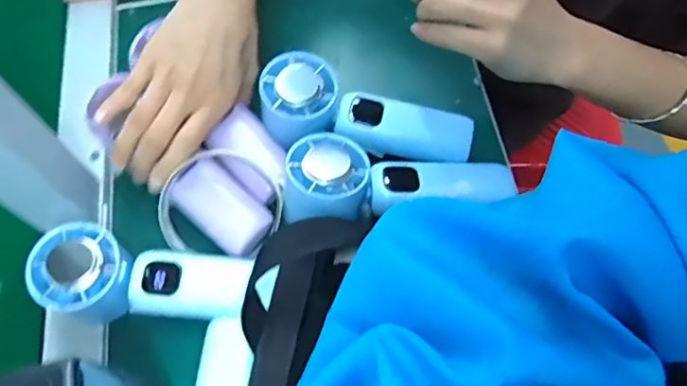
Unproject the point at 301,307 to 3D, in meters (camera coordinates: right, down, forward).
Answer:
(-0.025, 0.070, 0.330)

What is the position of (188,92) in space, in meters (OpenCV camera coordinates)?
(-0.104, -0.068, 0.366)

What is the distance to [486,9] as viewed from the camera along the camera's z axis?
300 mm

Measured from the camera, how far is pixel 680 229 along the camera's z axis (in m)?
0.21

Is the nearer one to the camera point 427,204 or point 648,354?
point 648,354

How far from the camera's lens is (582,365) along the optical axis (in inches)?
8.37

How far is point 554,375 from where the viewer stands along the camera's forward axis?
205 millimetres

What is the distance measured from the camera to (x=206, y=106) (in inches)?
14.67

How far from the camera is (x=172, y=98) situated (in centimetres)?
36.4

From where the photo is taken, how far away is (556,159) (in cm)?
28.0

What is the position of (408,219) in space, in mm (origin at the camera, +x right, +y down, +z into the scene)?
(33, 14, 274)

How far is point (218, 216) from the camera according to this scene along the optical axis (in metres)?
0.38

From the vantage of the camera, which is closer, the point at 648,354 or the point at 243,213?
the point at 648,354

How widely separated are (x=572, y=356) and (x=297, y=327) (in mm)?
161

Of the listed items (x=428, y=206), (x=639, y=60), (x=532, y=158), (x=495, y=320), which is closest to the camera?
(x=495, y=320)

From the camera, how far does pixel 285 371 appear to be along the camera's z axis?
31.3 centimetres

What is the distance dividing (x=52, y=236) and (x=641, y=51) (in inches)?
15.61

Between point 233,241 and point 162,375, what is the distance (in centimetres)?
9.8

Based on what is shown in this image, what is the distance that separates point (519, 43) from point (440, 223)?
4.91 inches

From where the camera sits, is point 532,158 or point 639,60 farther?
point 532,158

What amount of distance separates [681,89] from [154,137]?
0.35m

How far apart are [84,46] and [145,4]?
0.07 m

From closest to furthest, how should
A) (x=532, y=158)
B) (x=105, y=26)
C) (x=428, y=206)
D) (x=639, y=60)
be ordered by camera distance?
1. (x=428, y=206)
2. (x=639, y=60)
3. (x=105, y=26)
4. (x=532, y=158)
